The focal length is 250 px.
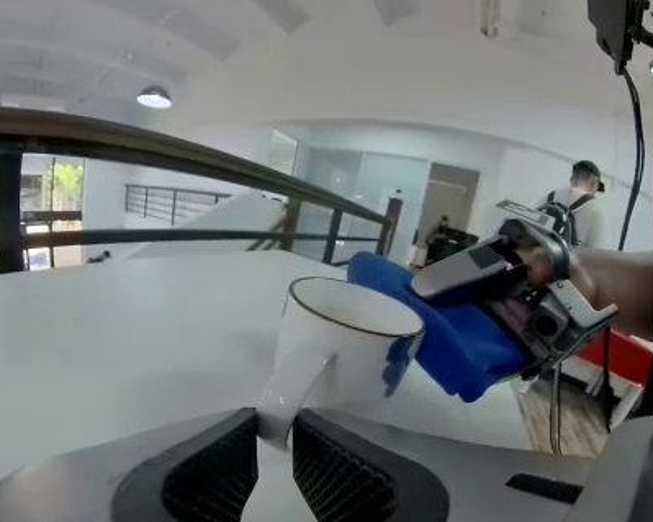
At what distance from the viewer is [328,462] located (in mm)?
72

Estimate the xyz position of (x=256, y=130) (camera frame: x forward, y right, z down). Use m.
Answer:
(4.216, -1.202, -2.446)

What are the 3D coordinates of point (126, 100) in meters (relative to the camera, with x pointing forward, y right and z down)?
(4.526, -4.770, -4.328)

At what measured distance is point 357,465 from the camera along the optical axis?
0.207 ft

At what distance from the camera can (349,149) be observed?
528.5cm

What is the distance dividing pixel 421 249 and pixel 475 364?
5.08 metres

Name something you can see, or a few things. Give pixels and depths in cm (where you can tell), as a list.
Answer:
- handle (279,408): 8.8 cm
- mug (341,344)
- cloth (449,333): 16.1 cm

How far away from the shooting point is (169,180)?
5.15 metres

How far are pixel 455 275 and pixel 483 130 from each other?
11.311 ft

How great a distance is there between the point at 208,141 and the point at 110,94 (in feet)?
10.12

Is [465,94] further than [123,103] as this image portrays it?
No

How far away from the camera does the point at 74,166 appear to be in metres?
4.09

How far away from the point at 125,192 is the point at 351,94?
20.230 ft

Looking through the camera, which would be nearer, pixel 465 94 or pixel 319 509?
pixel 319 509

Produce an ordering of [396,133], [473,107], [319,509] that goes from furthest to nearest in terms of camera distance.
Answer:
[396,133]
[473,107]
[319,509]

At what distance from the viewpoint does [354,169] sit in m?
5.31

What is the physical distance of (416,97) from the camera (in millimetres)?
2933

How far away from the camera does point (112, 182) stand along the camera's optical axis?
498.4 centimetres
